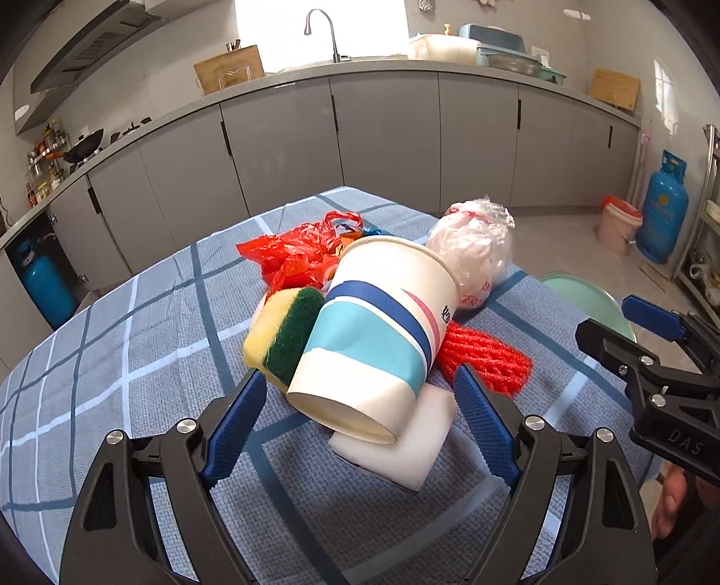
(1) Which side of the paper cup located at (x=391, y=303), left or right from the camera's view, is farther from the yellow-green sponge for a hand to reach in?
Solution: Right
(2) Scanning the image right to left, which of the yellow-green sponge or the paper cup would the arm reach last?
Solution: The yellow-green sponge
